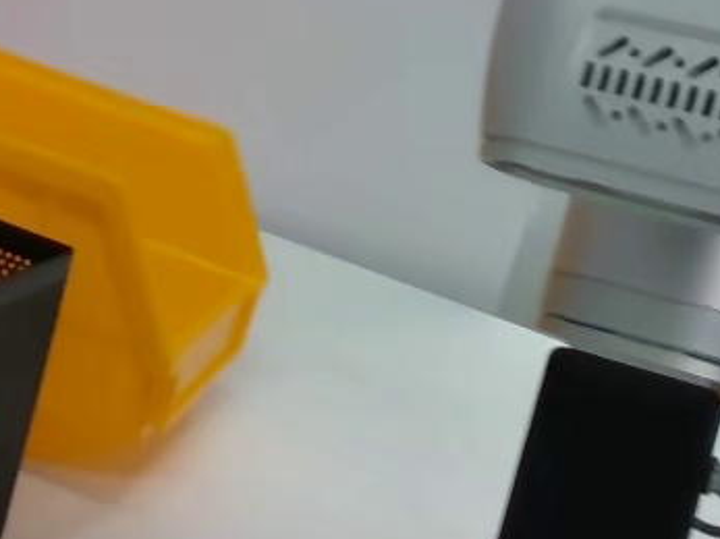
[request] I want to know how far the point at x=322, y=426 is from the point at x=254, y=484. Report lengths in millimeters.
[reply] around 79 millimetres
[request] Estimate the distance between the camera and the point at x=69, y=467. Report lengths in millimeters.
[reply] around 484 millimetres
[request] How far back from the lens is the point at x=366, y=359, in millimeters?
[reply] around 691 millimetres
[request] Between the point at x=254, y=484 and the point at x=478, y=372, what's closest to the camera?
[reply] the point at x=254, y=484
